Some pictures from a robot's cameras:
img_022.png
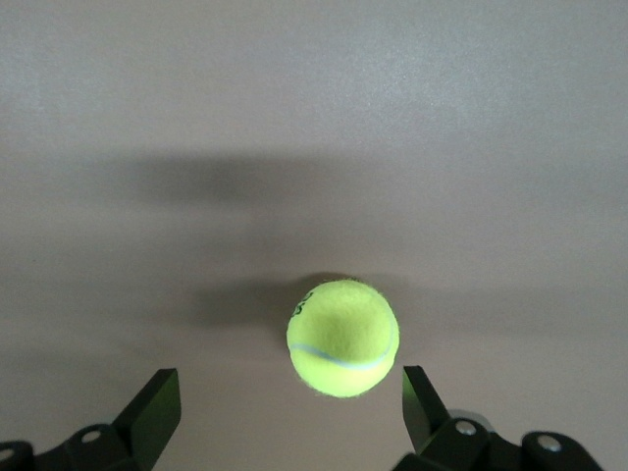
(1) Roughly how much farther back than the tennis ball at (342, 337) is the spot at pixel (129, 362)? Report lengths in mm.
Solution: 71 mm.
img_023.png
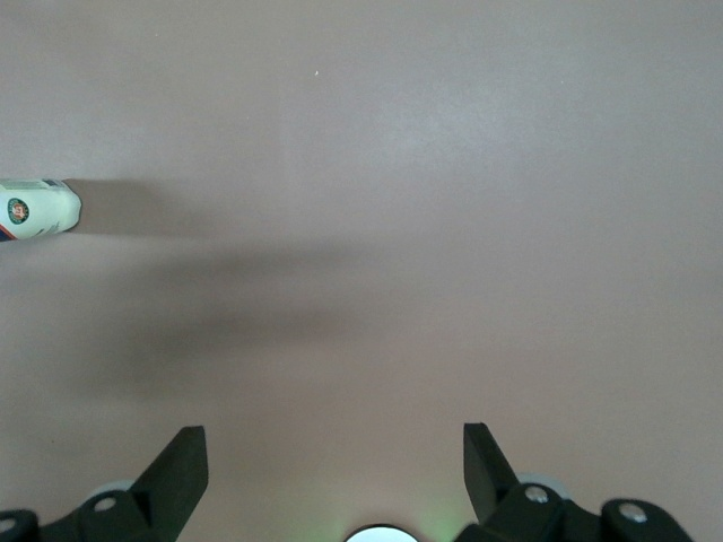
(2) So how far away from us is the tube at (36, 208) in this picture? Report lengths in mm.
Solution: 515 mm.
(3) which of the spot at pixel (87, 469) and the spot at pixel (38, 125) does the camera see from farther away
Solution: The spot at pixel (87, 469).
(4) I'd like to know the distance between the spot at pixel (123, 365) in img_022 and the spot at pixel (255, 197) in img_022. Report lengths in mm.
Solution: 164 mm.
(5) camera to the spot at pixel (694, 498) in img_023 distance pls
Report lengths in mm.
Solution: 671 mm.
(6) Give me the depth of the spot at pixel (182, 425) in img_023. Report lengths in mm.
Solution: 669 mm.
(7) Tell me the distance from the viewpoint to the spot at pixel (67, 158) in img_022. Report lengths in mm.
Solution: 240 mm.
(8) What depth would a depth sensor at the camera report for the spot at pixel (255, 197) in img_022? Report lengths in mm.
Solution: 242 mm.
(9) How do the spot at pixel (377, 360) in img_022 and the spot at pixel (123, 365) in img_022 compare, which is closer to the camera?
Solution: The spot at pixel (377, 360) in img_022.
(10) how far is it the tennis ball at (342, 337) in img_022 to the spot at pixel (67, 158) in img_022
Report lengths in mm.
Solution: 205 mm.
